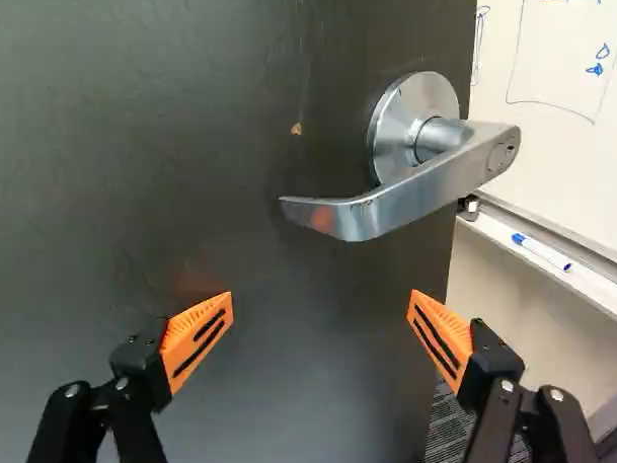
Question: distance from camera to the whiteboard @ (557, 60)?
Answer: 0.409 metres

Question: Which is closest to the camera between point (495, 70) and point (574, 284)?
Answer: point (574, 284)

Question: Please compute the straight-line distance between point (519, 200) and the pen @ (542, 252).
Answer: 0.139 metres

